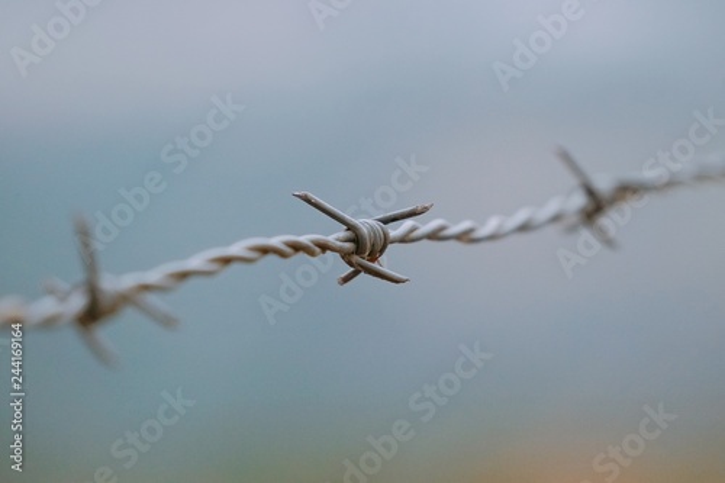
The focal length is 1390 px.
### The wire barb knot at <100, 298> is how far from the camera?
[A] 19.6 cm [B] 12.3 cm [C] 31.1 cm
[C]

